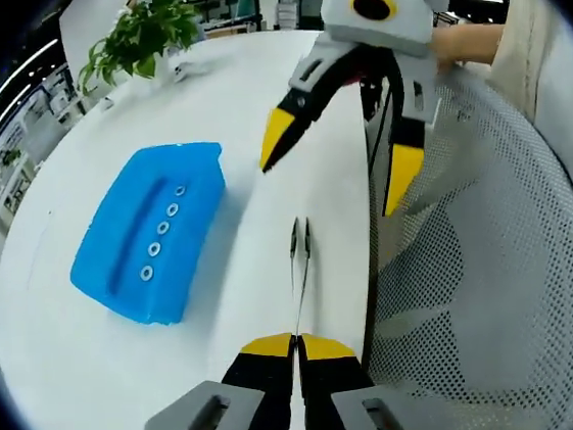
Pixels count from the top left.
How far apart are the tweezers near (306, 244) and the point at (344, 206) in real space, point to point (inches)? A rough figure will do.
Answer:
2 in
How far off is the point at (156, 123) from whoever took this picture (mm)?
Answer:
344 mm
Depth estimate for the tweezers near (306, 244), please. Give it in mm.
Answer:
184 mm
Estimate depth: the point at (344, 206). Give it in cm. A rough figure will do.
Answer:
21 cm
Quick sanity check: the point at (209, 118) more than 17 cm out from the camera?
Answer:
Yes
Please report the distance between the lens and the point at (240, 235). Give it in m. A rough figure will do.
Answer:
0.19 m
